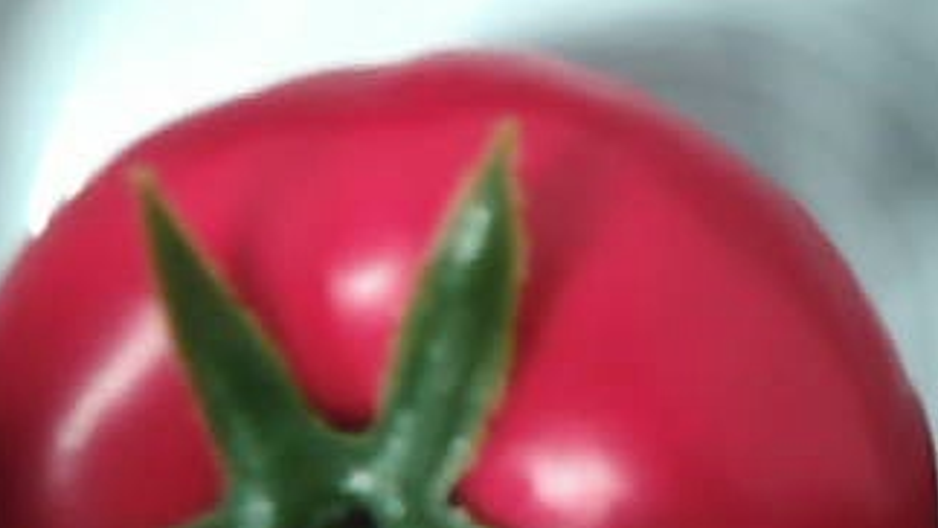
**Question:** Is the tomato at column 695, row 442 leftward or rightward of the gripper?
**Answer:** Right, no doubt.

